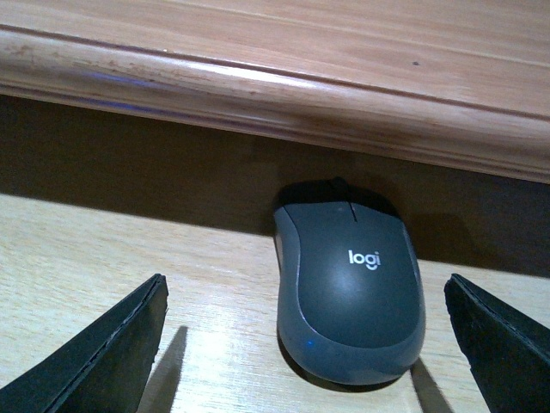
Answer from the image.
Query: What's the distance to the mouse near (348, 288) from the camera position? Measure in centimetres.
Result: 11.8
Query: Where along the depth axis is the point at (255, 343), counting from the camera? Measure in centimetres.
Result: 13.1
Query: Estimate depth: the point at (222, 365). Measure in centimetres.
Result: 12.4
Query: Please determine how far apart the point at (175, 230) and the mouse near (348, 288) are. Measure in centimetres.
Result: 8.6
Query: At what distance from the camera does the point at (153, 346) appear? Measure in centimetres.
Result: 9.2
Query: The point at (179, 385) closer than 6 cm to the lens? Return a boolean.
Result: False
